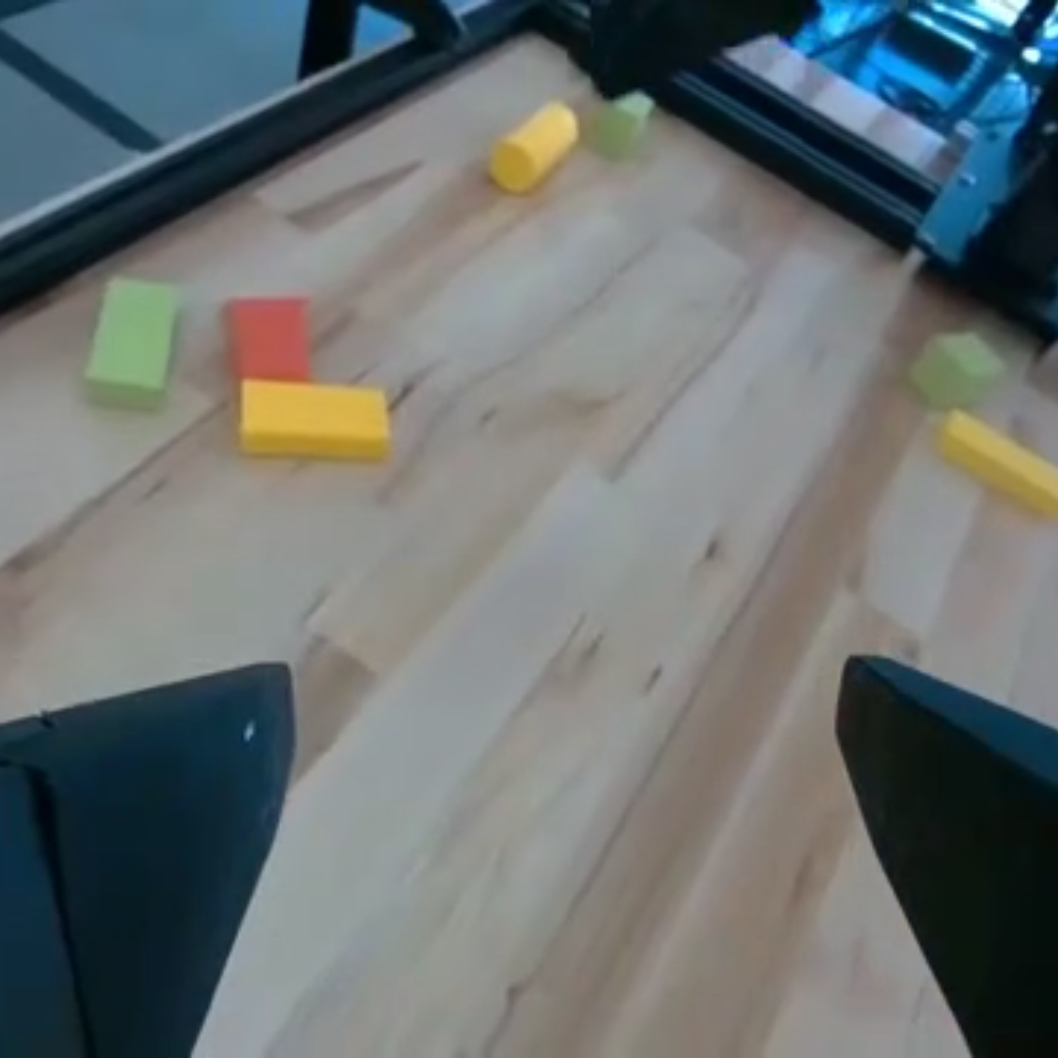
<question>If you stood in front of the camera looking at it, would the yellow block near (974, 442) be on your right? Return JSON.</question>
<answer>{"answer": "no"}</answer>
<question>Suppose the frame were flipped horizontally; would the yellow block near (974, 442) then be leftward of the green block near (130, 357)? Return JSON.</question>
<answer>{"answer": "yes"}</answer>
